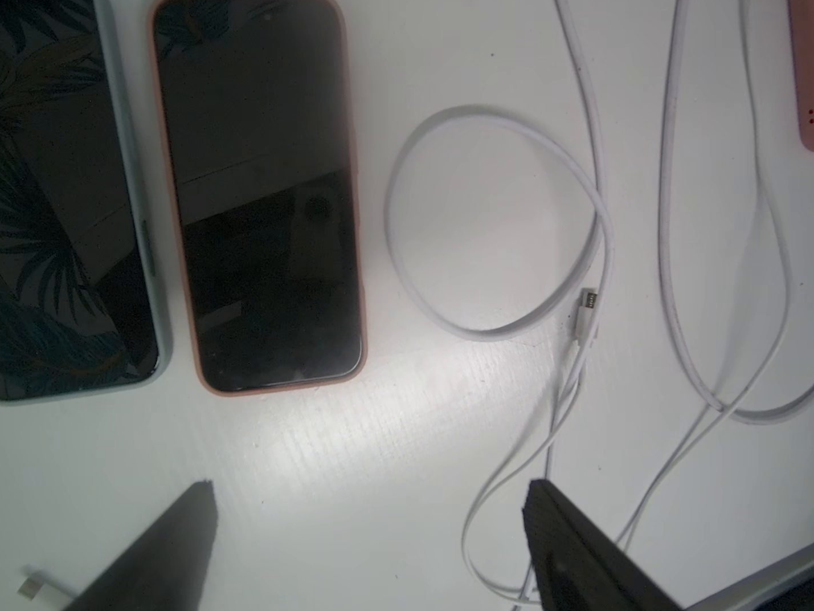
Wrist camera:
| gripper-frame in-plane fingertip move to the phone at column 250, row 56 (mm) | 45 to the left, 93 up |
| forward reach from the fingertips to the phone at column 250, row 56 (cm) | 10.4 |
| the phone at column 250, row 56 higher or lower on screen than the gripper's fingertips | higher |
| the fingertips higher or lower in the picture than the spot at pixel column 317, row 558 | higher |
